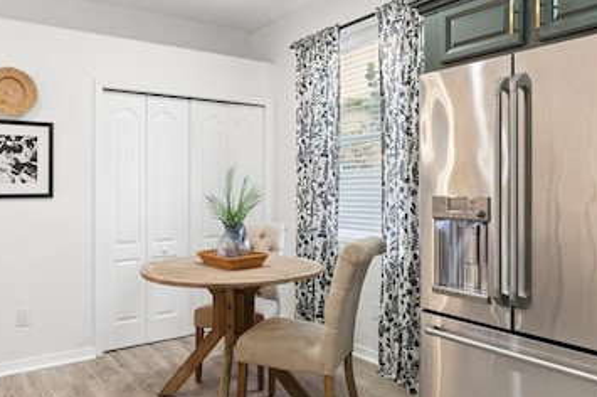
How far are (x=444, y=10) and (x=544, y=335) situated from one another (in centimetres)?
150

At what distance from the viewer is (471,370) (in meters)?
2.30

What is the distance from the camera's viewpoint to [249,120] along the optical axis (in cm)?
471

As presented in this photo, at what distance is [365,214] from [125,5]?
2.69 m

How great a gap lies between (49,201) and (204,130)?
4.58 feet

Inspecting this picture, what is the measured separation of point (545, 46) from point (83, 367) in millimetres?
3468

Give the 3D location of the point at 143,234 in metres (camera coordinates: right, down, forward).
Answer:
(-1.26, 0.29, 4.17)

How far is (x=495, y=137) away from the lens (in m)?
2.18

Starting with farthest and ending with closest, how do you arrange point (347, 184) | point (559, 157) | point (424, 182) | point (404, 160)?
point (347, 184)
point (404, 160)
point (424, 182)
point (559, 157)

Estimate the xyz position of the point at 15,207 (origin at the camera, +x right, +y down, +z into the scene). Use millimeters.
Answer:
(-1977, 63, 3555)

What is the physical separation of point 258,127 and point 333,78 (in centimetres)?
102

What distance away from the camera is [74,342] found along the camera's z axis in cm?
381

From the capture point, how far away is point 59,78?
369 cm

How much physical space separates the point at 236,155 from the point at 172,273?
196 centimetres

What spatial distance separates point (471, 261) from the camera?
89.8 inches

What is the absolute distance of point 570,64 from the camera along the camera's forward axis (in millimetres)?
1964

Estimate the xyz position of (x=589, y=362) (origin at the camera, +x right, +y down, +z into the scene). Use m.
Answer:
(1.04, 0.58, 1.95)

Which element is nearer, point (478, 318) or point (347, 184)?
point (478, 318)

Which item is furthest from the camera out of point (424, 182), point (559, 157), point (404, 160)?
point (404, 160)

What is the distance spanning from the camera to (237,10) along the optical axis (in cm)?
454

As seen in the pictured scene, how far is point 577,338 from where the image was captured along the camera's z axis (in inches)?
77.8

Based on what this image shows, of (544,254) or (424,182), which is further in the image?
(424,182)
